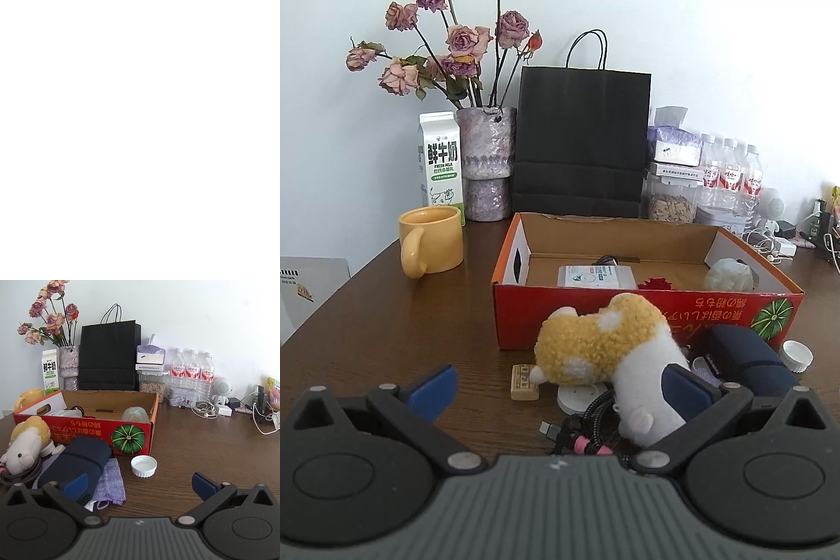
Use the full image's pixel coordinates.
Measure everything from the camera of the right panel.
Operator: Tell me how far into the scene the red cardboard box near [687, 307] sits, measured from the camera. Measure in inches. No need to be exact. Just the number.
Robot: 11
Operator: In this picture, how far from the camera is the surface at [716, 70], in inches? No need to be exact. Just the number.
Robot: 23
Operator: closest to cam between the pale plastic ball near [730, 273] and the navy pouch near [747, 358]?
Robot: navy pouch
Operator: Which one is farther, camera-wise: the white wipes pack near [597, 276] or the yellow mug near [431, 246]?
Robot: yellow mug
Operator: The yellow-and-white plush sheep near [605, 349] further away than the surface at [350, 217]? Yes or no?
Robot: no
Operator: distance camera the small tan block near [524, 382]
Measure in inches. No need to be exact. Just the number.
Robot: 10
